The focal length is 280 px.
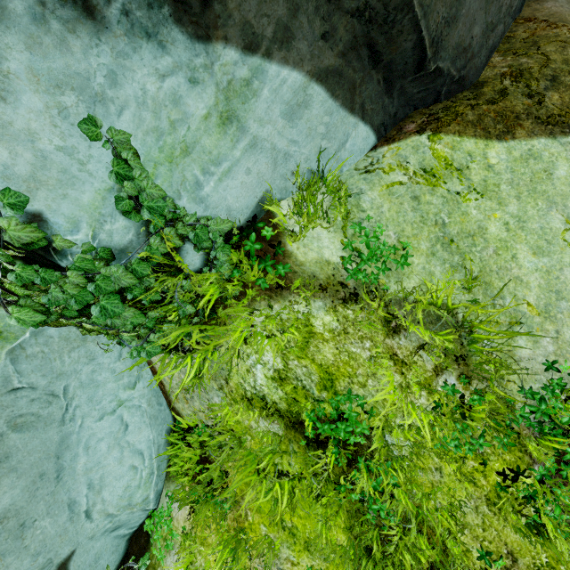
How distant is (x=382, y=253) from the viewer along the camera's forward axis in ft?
8.14

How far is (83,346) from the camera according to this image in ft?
8.68

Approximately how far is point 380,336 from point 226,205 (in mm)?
1760

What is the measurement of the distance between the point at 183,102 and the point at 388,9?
1.57m

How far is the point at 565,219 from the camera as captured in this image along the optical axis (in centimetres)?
233

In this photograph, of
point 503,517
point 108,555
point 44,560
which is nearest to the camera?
point 503,517

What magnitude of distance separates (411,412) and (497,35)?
353 centimetres

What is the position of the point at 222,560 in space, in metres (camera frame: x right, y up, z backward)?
(-0.58, -2.55, -2.64)

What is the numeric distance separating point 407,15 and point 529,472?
139 inches

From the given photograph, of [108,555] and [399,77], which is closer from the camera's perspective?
[399,77]

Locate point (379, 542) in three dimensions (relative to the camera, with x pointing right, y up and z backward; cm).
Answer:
(80, -217, -239)

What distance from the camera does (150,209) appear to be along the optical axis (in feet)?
6.64

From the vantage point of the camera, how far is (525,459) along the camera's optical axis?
7.34ft

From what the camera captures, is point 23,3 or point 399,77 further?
point 399,77

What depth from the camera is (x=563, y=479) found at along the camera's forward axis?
2.11 metres

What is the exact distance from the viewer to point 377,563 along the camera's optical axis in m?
2.36

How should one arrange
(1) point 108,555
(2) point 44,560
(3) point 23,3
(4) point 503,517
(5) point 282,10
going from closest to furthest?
(3) point 23,3 → (5) point 282,10 → (4) point 503,517 → (2) point 44,560 → (1) point 108,555

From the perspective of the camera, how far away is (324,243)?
2566mm

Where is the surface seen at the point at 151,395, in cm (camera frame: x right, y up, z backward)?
(-151, -126, -323)

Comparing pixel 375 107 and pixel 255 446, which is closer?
pixel 375 107

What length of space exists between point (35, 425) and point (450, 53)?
15.3 feet

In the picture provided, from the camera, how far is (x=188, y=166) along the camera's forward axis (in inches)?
84.6

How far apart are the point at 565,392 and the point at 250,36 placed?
11.2 feet
